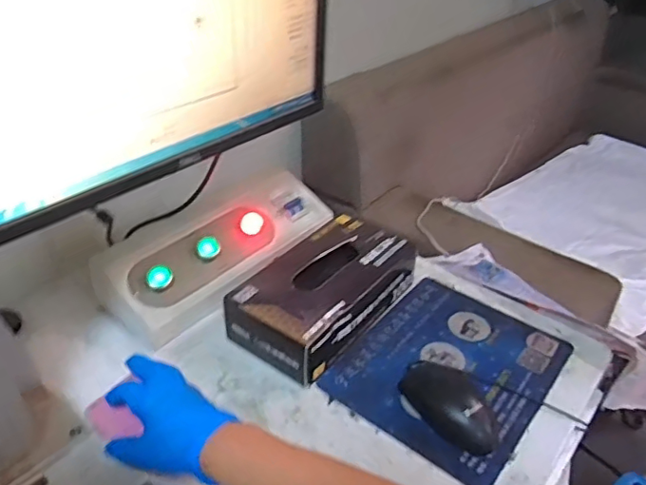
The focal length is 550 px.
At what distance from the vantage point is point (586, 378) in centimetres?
61.2

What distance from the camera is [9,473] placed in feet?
1.538

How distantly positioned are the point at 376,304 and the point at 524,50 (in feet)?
3.786

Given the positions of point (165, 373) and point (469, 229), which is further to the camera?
point (469, 229)

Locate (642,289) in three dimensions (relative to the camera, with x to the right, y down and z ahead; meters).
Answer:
(0.669, 0.099, 1.152)

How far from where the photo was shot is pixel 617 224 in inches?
54.98

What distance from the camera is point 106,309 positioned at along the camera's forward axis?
662mm

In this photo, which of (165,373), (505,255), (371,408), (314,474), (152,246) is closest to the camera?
(314,474)

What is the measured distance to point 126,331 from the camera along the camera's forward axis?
641 millimetres

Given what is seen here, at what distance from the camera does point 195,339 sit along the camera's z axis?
60.7 cm

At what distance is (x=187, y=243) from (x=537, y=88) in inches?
50.33

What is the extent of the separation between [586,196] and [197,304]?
3.901ft

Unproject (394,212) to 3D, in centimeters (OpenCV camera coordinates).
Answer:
(14.4, -6.0, 109.9)

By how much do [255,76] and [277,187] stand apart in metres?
0.220

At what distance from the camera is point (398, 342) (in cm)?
63.2

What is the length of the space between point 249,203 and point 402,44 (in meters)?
1.131

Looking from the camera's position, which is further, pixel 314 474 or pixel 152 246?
pixel 152 246

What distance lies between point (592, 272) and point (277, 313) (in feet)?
2.139

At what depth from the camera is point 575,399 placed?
22.91 inches

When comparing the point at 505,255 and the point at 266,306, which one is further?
the point at 505,255

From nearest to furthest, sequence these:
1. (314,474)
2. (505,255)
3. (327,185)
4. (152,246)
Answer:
(314,474) → (152,246) → (505,255) → (327,185)

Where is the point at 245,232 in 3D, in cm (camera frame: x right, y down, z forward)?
(-10.2, -1.3, 71.8)

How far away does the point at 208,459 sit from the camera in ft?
1.350
